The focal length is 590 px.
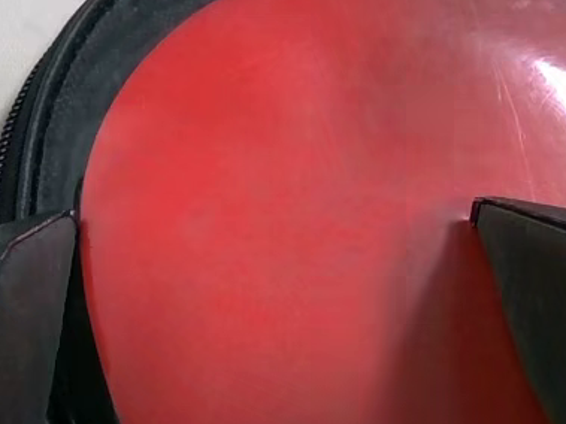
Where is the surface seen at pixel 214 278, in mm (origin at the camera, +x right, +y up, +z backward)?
(-12, -12, -104)

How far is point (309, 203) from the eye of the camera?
115mm

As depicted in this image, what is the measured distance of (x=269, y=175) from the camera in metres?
0.116

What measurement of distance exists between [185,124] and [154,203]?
19mm

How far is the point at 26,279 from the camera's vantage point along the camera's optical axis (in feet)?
0.248

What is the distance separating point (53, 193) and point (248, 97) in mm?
46

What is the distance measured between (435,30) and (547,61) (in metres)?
0.027

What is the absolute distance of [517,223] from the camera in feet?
0.325

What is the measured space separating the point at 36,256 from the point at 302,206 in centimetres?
5.2

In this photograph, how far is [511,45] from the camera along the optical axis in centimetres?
14.5

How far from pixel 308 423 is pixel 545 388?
0.035 m

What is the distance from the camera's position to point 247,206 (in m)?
0.112

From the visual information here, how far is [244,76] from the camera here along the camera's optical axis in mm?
126

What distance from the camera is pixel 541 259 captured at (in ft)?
0.296

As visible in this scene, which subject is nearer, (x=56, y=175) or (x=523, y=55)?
(x=56, y=175)

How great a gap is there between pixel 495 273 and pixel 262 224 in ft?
0.138

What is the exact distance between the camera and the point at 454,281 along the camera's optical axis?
0.369 ft

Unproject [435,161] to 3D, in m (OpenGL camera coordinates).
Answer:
(0.031, 0.011, -0.125)

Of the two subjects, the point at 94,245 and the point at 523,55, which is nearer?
the point at 94,245

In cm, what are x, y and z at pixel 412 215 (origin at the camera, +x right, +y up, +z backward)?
(2.5, -0.1, -11.8)
